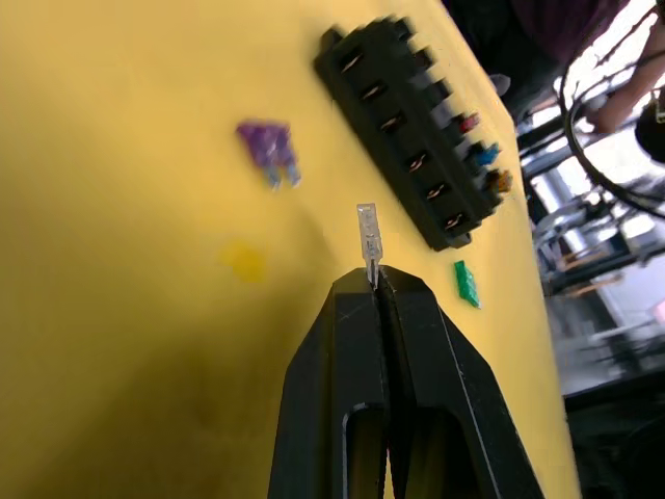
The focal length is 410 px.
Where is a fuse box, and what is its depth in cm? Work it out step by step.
Location: (410, 148)
Edge pixels: (354, 30), (480, 222)
Size in the image = √((480 - 354)² + (222 - 30)²) = 230 px
Real size ≈ 9.0 cm
Depth = focal length · real size / size in the image = 410 · 9.0 / 230 = 16.0 cm
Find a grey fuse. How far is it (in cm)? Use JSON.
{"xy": [368, 234], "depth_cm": 10.2}
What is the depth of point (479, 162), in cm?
16.7
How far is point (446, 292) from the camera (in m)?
0.164
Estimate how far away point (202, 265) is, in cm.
8.4
